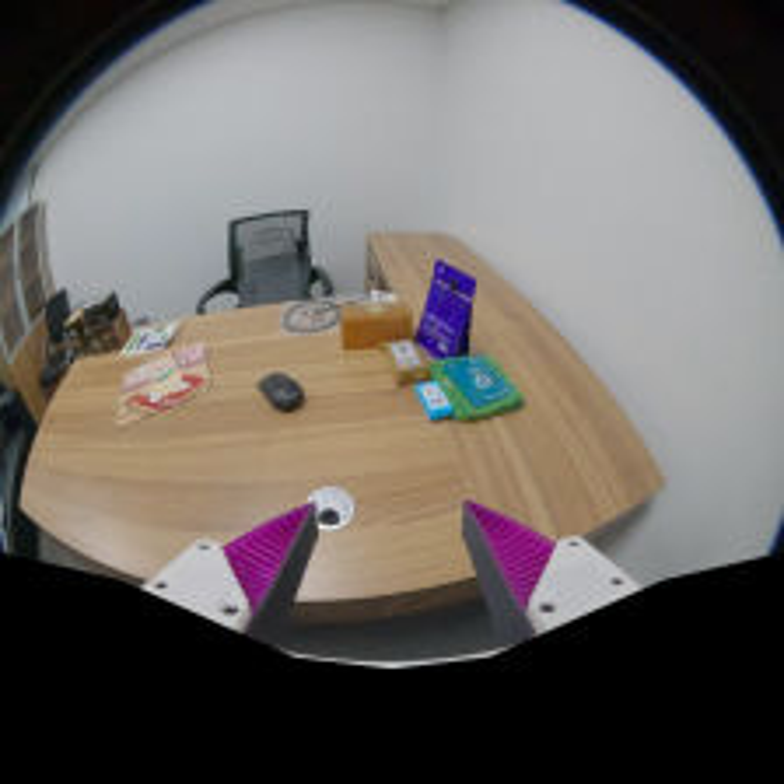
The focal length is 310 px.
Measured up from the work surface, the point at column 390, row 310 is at 77 mm.
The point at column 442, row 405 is 21 mm above the work surface.
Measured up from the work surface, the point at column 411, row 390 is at 0 mm.
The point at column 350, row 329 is 51 mm above the work surface.
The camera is 401 mm above the work surface.
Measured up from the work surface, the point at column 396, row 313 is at 77 mm.
